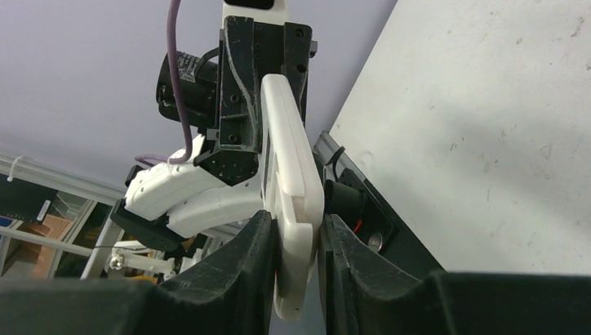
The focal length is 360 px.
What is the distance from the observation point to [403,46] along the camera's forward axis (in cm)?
60.3

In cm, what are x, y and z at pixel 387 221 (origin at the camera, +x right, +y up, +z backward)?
(12.1, -7.0, -46.3)

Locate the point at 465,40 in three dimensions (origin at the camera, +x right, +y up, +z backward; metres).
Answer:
(0.223, 0.166, -0.458)

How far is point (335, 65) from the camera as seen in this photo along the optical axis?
2.432 feet

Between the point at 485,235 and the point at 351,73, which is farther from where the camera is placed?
the point at 351,73

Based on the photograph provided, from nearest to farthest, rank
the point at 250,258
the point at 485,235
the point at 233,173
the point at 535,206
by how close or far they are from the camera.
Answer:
the point at 250,258, the point at 535,206, the point at 485,235, the point at 233,173

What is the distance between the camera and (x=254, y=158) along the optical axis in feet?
1.334

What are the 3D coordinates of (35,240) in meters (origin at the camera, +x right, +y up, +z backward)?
(-1.764, -0.496, -2.416)

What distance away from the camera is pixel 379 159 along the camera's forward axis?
1.796 feet

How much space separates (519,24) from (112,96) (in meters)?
0.660

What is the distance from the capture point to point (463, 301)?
32 millimetres

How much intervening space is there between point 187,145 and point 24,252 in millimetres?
2982

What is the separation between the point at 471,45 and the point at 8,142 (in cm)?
80.3

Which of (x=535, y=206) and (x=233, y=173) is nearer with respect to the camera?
(x=535, y=206)

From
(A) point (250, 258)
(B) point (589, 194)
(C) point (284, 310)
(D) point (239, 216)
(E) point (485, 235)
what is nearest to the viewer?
(A) point (250, 258)

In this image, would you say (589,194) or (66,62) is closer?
(589,194)

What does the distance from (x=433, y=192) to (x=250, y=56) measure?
271mm

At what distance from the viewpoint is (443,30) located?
1.676 feet

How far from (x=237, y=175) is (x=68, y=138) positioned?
1.496 feet

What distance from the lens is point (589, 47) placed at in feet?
0.979

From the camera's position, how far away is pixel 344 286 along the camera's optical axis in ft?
0.237

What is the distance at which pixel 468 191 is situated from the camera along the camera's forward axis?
0.365 metres

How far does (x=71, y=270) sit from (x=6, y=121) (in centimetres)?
236.7
